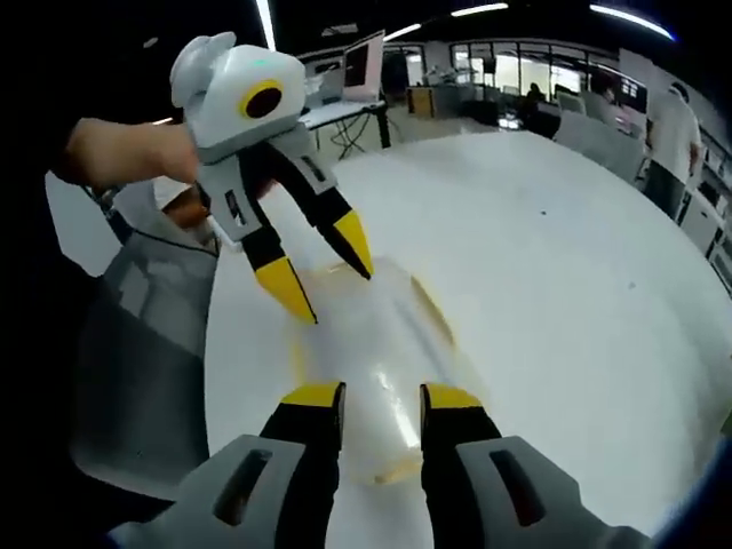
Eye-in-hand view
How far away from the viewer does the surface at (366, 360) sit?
I'd estimate 23.1 cm.
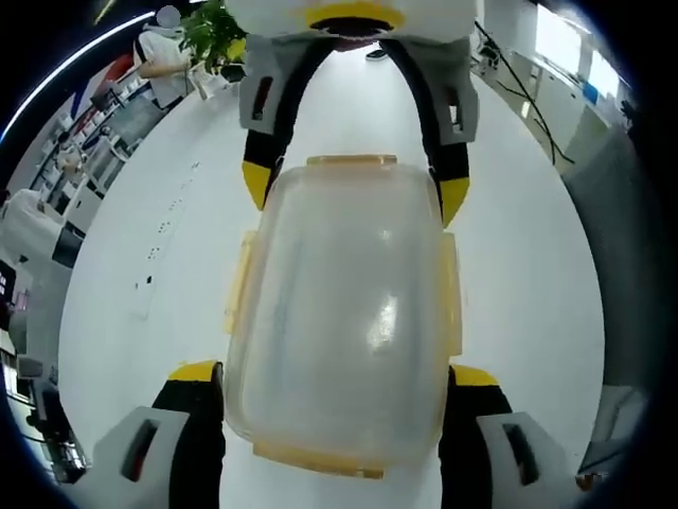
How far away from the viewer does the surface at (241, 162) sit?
I'd estimate 27.7 cm.
